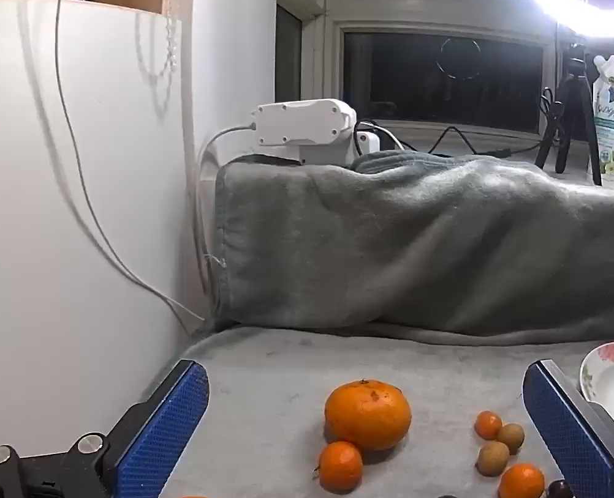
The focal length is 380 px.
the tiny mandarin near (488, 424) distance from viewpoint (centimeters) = 28.1
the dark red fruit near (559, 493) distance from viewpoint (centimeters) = 19.7
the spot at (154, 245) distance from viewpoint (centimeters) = 39.8
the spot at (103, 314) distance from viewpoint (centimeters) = 31.7
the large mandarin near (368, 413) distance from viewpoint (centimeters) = 27.0
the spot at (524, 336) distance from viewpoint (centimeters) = 40.5
